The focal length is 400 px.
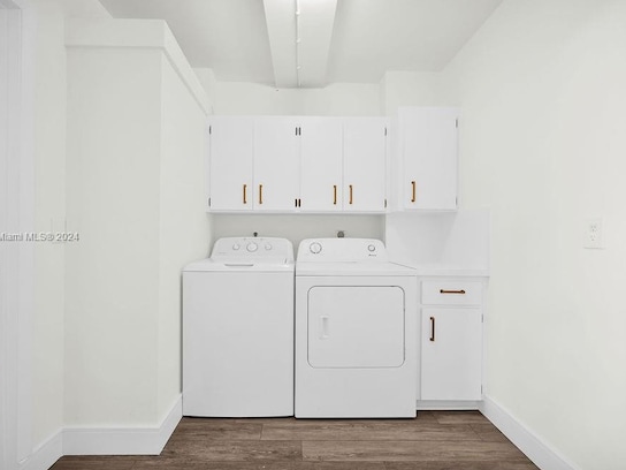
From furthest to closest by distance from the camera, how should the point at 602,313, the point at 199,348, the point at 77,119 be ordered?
the point at 199,348
the point at 77,119
the point at 602,313

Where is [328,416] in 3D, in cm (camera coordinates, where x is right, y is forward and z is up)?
(9, 243, -109)

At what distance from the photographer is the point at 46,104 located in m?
1.82

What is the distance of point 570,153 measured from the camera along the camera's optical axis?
1817mm

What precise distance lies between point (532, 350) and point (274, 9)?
2.28 m

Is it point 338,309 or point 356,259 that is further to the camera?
point 356,259

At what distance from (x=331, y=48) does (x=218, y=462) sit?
2690 millimetres

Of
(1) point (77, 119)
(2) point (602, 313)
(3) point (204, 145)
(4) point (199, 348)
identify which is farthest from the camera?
(3) point (204, 145)

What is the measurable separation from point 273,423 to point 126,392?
2.85 feet

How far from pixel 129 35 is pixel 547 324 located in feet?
8.08

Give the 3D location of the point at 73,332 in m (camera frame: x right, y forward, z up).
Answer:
(-1.20, 1.96, -0.48)

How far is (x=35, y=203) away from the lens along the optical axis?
1742mm

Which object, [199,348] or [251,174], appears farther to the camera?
[251,174]

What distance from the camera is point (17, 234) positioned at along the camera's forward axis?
5.40 feet

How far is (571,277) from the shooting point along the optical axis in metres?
1.80

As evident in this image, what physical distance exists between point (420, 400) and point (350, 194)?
1.53m

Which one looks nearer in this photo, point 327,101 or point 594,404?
point 594,404

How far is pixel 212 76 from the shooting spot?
3254mm

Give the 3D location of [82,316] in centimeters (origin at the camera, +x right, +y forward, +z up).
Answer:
(-115, 197, -41)

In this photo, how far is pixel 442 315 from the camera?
2619 millimetres

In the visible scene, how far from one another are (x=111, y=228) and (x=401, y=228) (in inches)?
84.2

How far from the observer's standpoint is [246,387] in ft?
7.90

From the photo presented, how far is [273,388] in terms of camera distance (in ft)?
7.94
